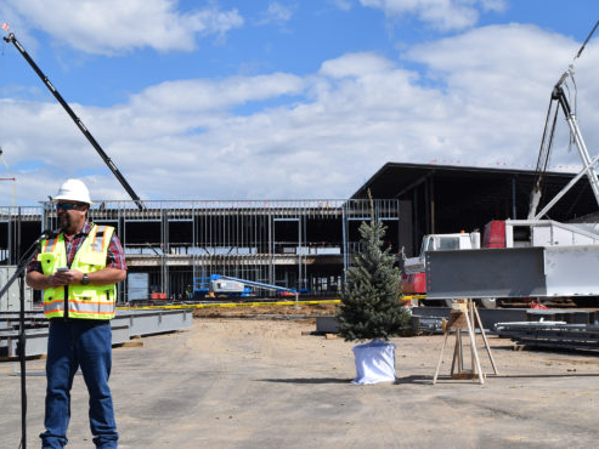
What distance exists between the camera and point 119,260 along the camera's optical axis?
5871 mm

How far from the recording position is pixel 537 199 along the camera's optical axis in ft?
140

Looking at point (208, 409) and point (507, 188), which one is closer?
point (208, 409)

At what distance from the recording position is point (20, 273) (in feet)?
18.2

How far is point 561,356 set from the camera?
699 inches

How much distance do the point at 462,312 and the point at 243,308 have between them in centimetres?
3316

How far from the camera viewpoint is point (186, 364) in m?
17.0

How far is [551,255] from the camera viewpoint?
1292cm

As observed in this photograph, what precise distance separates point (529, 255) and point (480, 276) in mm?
942

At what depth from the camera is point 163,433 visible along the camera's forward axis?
791 cm

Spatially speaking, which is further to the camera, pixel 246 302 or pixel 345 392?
pixel 246 302

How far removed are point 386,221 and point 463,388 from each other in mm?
52421

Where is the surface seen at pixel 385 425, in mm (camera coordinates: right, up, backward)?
(957, -2231, -8144)

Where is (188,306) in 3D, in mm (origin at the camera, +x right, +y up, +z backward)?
(-6860, -5089, -45397)

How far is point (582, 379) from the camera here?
12.1 metres

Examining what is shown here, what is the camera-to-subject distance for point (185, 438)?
7581mm

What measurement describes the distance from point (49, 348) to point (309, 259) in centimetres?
5661

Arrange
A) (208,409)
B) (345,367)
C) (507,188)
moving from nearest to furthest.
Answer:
(208,409)
(345,367)
(507,188)

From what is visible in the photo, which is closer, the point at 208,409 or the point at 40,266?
the point at 40,266

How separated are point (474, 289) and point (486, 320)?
1264 cm

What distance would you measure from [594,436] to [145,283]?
5439 centimetres

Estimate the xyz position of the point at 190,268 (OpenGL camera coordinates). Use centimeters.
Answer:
(-971, -394, -6496)

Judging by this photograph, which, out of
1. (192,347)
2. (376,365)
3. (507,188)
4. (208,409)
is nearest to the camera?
(208,409)
